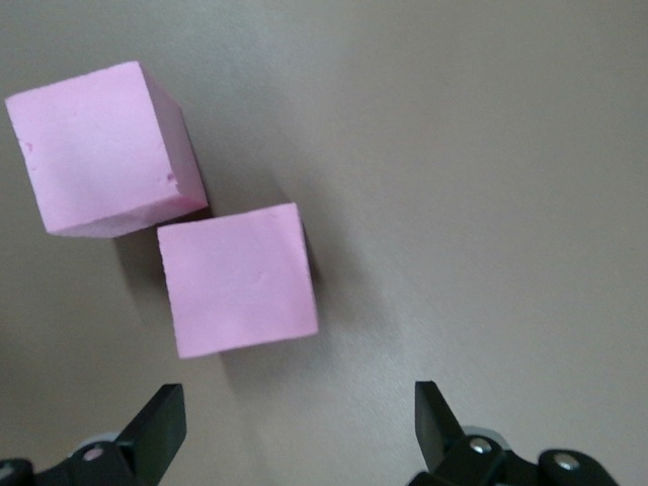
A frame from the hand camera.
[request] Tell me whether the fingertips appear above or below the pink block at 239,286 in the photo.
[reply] Below
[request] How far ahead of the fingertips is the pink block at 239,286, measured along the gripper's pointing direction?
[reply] 0.015 metres
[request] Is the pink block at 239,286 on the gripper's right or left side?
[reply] Left
